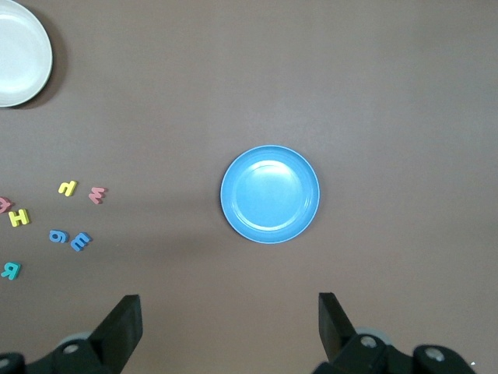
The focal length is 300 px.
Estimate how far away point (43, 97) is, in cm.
59.1
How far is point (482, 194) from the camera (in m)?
0.638
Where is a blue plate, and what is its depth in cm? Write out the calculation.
Location: (270, 188)
Opposite edges: (235, 159), (304, 229)
Apparent size = sqrt((304 - 235)**2 + (229 - 159)**2) = 98 px
Physical size ~ 19.8 cm
Distance = focal length * physical size / apparent size = 300 * 19.8 / 98 = 60.6 cm
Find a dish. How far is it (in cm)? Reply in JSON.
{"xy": [25, 43], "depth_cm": 57.8}
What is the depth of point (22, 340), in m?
0.636
